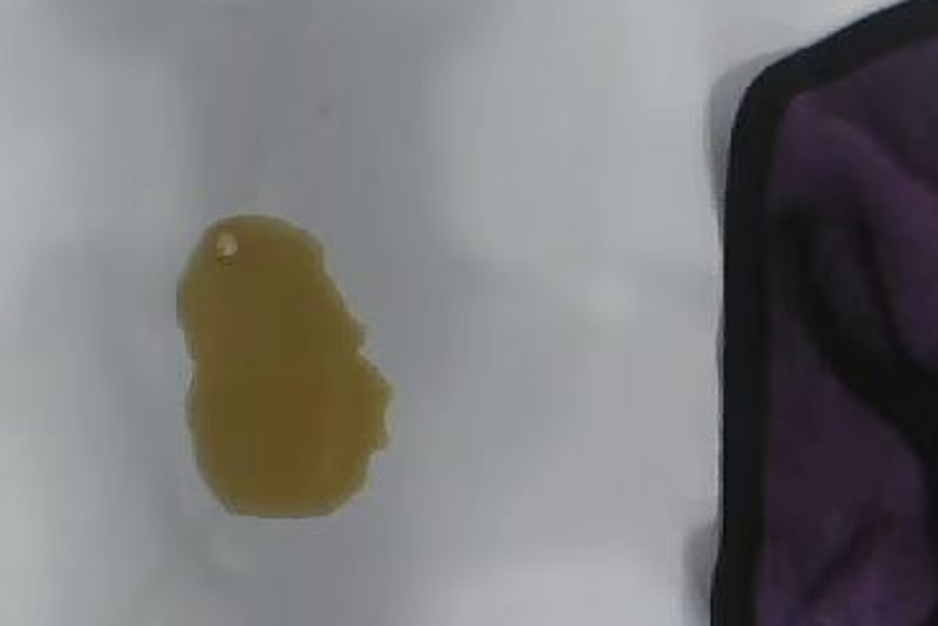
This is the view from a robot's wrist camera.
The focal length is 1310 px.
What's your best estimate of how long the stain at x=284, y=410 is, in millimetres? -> 70 millimetres
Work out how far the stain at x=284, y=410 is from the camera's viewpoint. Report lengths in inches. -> 12.1 inches
